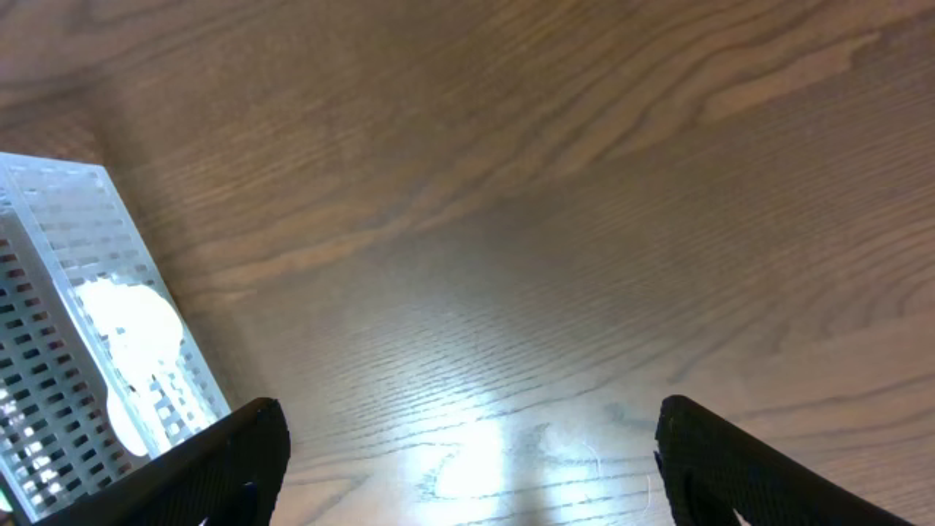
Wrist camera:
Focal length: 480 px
Input: Is the tool tip left of the white basket at 79,275?
Output: no
Input: How far past the fingertips, in the pointing direction, is the white basket at 79,275?
Output: 211 mm
